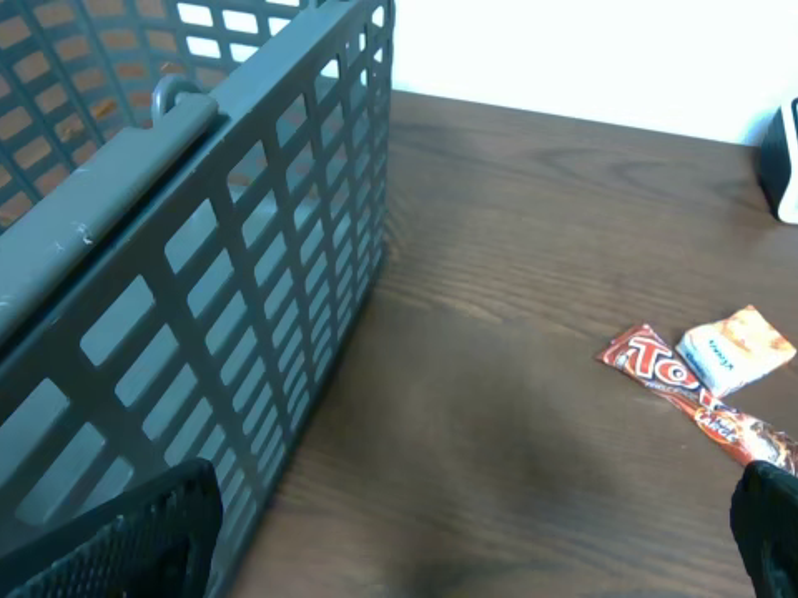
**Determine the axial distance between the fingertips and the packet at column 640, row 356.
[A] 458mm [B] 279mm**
B

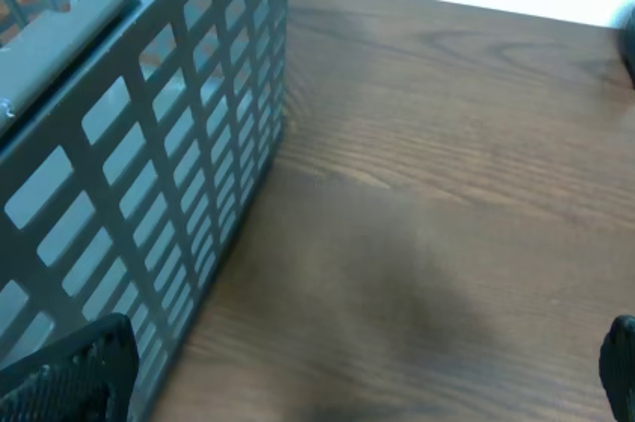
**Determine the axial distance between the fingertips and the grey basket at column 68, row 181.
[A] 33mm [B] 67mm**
B

